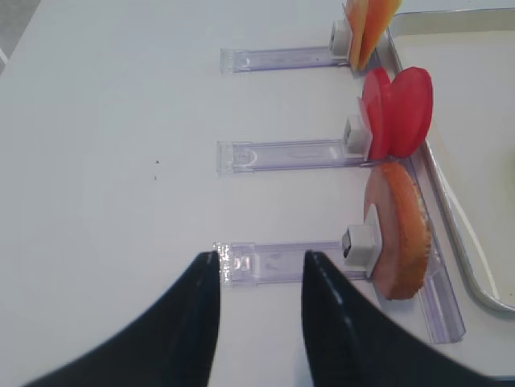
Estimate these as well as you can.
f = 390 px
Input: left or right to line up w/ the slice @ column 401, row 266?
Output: It's right for the slice @ column 401, row 266.
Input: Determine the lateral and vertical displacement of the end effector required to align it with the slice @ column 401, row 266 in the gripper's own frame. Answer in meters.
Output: Move 0.088 m to the right and 0.070 m down.
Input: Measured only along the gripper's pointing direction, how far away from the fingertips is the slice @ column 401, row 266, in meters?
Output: Something like 0.103 m.
